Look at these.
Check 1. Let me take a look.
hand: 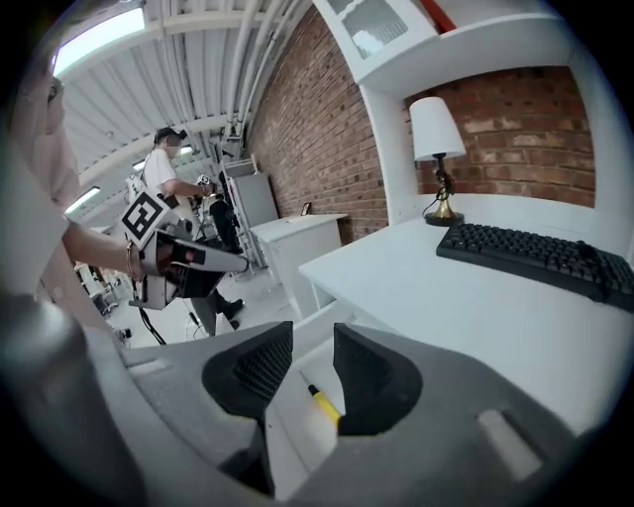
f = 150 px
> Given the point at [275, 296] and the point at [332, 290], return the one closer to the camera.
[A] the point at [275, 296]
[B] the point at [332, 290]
[B] the point at [332, 290]
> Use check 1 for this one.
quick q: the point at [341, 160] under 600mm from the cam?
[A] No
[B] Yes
[A] No
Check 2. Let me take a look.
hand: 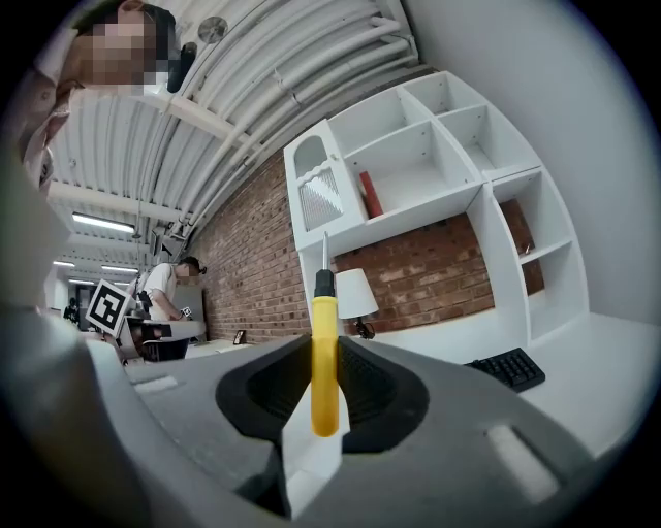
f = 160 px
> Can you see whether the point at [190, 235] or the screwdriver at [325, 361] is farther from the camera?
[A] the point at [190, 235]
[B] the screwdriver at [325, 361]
[A] the point at [190, 235]
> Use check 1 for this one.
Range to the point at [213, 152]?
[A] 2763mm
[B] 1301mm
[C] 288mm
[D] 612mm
[A] 2763mm
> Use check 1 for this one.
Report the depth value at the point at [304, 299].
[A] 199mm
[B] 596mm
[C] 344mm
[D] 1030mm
[D] 1030mm
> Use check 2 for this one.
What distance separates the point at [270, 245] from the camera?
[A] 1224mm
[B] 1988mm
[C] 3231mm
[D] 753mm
[A] 1224mm
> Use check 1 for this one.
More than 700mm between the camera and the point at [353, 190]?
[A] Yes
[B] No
[A] Yes
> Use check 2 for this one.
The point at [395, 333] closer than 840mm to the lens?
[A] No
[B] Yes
[B] Yes
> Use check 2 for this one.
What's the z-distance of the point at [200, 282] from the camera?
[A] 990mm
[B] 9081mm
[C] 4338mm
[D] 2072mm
[D] 2072mm
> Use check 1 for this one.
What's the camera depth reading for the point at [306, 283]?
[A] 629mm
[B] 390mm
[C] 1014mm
[C] 1014mm
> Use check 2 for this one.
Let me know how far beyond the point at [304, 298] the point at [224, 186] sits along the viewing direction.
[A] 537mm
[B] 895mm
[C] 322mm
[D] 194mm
[A] 537mm
